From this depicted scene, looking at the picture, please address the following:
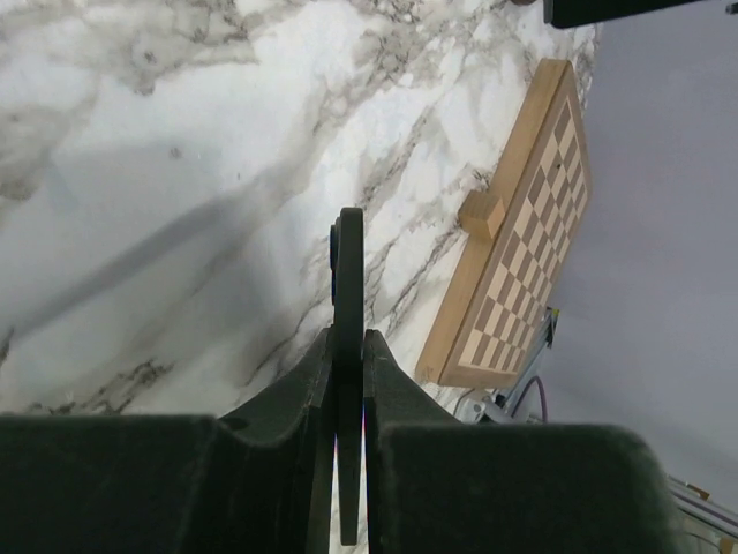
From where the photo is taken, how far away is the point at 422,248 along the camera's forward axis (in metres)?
0.317

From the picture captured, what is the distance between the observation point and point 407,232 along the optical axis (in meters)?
0.293

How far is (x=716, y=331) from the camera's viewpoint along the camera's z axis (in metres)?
0.625

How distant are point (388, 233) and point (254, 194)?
108 millimetres

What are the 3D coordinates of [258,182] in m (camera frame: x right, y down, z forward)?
(-0.046, -0.040, 0.183)

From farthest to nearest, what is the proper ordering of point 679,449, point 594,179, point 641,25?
point 679,449, point 594,179, point 641,25

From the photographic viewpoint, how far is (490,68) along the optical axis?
0.311 meters

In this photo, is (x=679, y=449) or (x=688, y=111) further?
(x=679, y=449)

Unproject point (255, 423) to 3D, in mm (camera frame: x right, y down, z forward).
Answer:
(-19, 23, 74)

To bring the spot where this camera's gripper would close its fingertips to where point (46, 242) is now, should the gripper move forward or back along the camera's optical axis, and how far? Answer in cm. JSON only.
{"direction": "back", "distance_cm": 2.1}

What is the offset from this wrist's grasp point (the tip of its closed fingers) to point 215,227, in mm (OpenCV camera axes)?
(-54, -40, 24)

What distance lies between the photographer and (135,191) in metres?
0.144

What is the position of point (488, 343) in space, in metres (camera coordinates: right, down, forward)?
(0.112, 0.059, 0.436)

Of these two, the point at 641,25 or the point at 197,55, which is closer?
the point at 197,55

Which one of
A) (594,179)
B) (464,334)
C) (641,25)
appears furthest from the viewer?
(594,179)

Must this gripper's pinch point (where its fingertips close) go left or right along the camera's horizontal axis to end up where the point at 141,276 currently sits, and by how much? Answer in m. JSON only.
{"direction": "left", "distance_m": 0.074}

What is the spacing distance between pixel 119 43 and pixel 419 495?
147 millimetres

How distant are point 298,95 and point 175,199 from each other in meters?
0.067

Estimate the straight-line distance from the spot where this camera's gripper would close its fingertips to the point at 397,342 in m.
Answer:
0.188

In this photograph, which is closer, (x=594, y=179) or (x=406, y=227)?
(x=406, y=227)

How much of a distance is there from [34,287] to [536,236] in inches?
16.37

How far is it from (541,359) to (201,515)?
0.876m

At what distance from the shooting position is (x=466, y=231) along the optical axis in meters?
0.359

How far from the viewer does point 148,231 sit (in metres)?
0.152

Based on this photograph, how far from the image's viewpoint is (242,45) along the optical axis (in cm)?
15.7

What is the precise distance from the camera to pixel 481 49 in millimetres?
293

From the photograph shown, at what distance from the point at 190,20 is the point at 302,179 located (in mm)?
76
